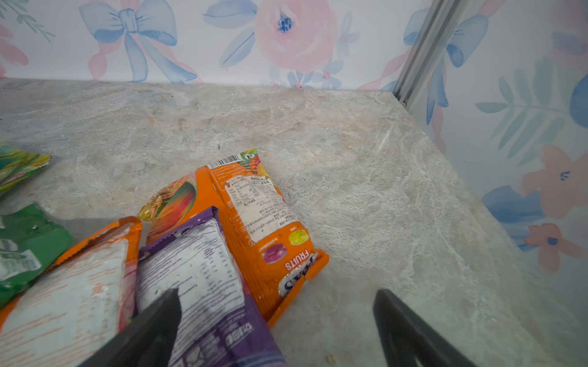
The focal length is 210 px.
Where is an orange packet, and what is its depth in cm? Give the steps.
Location: (276, 255)
Edges: (188, 175), (281, 314)
Size in pixels = sqrt((281 - 188)^2 + (314 - 175)^2) = 167 px
True size ≈ 13.1 cm
Depth = focal length * true size / size in pixels = 210 * 13.1 / 167 = 16.5 cm
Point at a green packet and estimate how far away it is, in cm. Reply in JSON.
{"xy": [35, 240], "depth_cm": 14.2}
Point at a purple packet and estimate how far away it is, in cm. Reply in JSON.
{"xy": [223, 331], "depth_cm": 10.1}
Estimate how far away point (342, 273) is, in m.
0.177
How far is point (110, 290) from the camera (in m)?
0.108
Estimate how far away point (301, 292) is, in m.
0.165
